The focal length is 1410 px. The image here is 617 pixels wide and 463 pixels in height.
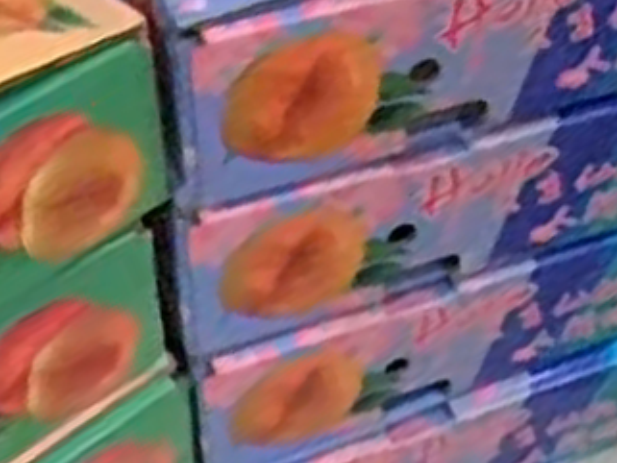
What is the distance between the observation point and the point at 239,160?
56.9cm

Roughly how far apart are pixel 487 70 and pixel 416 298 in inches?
5.59

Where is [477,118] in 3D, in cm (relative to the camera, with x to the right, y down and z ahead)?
(7.4, -4.9, 61.2)

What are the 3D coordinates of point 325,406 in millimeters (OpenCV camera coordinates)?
(9, 88, 723)

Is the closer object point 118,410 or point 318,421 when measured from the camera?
point 118,410

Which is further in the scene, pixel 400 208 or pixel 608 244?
pixel 608 244

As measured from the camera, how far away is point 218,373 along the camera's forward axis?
66.6 cm

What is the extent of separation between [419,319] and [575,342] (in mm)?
111

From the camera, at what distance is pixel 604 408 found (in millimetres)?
811

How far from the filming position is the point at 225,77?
536mm

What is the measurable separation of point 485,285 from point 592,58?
14.0 cm

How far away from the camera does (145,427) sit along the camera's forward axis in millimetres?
675

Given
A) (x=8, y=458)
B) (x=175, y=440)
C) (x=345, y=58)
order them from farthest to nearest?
(x=175, y=440) → (x=8, y=458) → (x=345, y=58)

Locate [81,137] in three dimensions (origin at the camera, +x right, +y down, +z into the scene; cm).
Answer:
(-8.3, -3.5, 53.0)

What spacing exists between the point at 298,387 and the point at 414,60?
201mm

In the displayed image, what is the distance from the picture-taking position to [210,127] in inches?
21.83

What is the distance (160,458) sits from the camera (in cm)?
69.6

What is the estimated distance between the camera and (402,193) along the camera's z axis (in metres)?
0.623

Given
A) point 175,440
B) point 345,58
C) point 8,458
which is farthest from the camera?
point 175,440

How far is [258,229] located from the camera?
607mm

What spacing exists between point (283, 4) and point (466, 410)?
299 mm

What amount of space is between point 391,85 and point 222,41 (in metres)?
0.081
